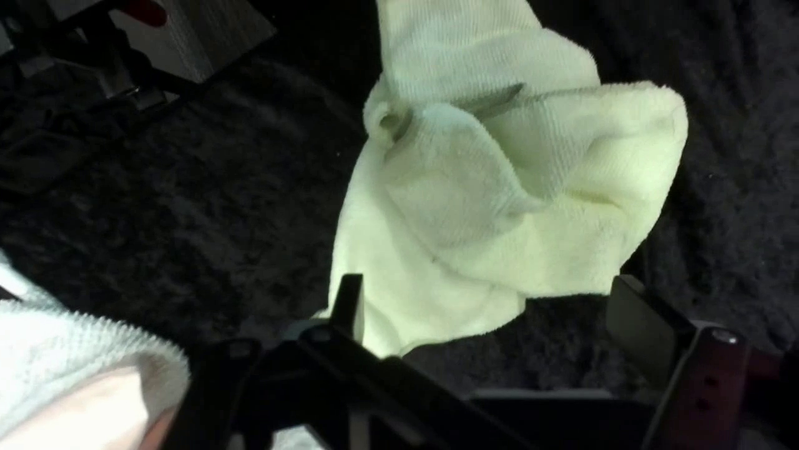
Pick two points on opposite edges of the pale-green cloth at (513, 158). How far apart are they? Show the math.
Physical span ≈ 18.2 cm
Edges: (479, 334), (540, 24)
Span in the image = √((540 - 479)² + (334 - 24)²) = 316 px
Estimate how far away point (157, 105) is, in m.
0.371
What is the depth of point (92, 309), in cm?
29.9
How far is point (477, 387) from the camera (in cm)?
29.6
